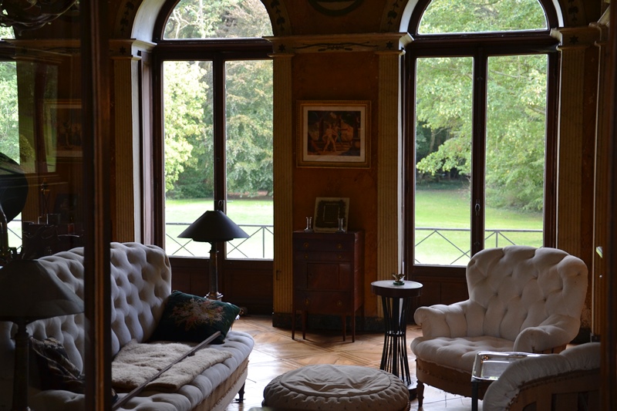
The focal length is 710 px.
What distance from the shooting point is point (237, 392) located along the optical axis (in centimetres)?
483

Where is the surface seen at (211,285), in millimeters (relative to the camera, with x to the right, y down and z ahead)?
(-737, 610, 5426)

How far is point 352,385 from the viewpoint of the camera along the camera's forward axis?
382cm

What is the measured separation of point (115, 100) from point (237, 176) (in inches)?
59.9

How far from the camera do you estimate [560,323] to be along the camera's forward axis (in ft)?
14.8

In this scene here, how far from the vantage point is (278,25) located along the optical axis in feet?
23.4

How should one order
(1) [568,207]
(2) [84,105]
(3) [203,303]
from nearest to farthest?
(2) [84,105]
(3) [203,303]
(1) [568,207]

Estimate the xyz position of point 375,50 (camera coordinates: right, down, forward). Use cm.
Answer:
(65, -151, 694)

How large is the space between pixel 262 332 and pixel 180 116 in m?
2.55

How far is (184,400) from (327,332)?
365cm

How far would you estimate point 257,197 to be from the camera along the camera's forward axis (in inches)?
305

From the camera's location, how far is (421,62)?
730 cm

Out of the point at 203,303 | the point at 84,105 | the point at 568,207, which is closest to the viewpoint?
the point at 84,105

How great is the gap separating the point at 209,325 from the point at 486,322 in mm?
1939

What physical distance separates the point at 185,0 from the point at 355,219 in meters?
3.05

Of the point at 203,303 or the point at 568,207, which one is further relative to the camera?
the point at 568,207

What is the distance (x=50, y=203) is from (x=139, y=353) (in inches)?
104

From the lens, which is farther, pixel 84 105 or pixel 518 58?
pixel 518 58

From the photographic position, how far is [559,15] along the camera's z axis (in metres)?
6.68

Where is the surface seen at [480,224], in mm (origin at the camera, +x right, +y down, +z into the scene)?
(1739, 188, 7223)

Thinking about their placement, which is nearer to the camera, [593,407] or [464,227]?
[593,407]

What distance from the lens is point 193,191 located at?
7871 millimetres

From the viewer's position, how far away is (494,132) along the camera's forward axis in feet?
23.4
